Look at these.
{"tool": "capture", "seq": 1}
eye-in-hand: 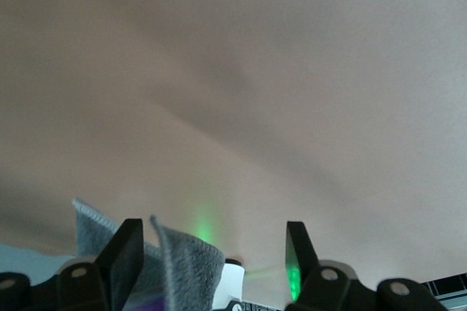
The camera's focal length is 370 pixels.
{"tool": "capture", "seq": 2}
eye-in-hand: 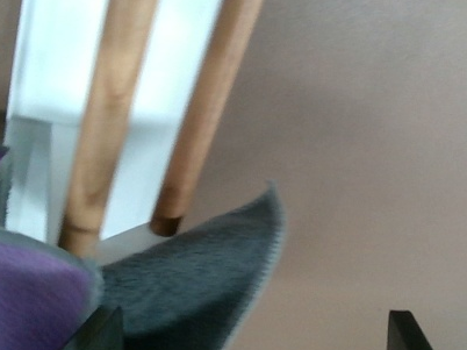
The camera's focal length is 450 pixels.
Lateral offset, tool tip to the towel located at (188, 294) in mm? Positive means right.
-35
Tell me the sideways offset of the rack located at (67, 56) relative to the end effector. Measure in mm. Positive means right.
-114
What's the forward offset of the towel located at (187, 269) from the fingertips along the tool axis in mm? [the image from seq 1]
13
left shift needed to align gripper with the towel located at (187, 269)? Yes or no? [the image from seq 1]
yes
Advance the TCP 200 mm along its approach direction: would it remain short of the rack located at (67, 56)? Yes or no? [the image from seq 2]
no
